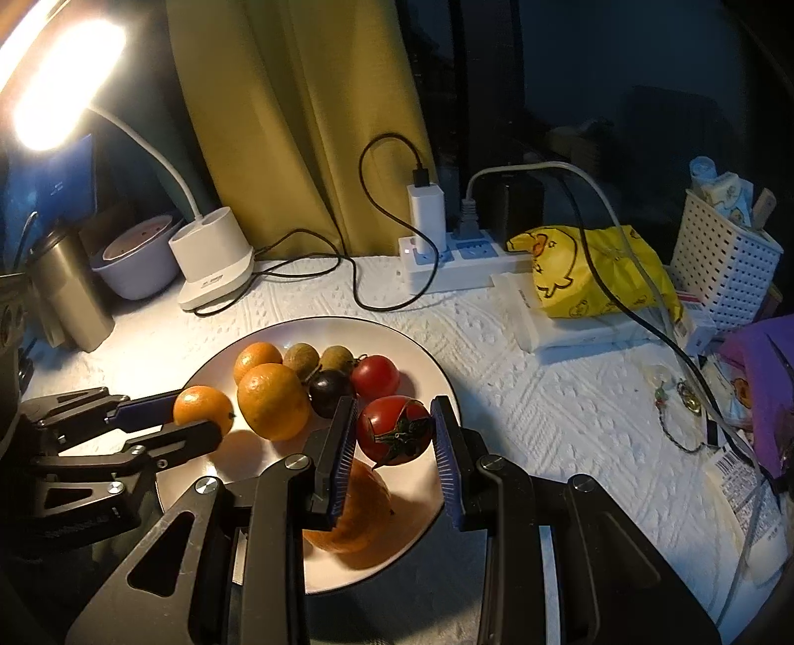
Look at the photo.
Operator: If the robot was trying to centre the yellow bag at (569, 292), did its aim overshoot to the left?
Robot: Yes.
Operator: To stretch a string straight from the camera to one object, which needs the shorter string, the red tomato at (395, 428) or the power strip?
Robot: The red tomato.
